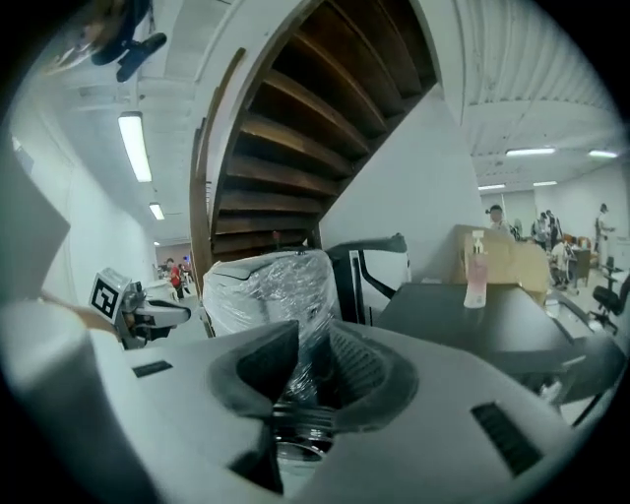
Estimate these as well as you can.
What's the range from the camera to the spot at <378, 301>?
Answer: 964mm.
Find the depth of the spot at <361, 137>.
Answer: 1116mm.
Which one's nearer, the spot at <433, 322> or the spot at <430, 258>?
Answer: The spot at <433, 322>.
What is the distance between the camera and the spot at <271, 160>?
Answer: 974mm.
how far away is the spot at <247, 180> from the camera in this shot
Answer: 950mm.
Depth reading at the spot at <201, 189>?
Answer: 1021mm.
